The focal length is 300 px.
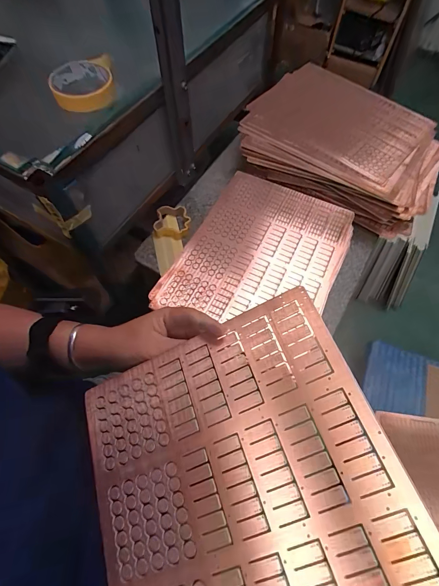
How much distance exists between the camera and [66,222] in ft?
1.435

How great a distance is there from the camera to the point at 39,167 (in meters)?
0.386

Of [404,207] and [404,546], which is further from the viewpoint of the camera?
[404,207]

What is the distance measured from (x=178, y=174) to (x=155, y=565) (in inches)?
22.30

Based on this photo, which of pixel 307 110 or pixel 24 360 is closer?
pixel 24 360

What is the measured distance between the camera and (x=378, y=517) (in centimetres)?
18.9

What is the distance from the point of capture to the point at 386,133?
23.73 inches

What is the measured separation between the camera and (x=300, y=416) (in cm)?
22.8

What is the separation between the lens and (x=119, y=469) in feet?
0.876

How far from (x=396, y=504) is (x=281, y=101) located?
0.766m

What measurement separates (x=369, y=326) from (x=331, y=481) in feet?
2.911

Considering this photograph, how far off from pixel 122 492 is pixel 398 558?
211 mm

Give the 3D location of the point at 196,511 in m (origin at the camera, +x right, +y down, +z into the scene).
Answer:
(-0.018, 0.171, 0.233)

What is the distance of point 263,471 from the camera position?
0.735 feet

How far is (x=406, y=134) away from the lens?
601 mm

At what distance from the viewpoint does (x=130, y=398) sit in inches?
11.37

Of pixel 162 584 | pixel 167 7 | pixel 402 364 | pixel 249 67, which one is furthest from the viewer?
pixel 402 364

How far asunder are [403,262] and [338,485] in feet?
2.895

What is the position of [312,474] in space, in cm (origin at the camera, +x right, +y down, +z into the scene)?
(6.8, 13.1, 21.2)

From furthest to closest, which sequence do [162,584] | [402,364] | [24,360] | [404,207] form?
[402,364], [404,207], [24,360], [162,584]

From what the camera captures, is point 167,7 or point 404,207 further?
point 404,207

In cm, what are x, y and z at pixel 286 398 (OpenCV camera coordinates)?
(5.4, 8.5, 23.6)

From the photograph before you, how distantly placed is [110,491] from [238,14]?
0.761 metres
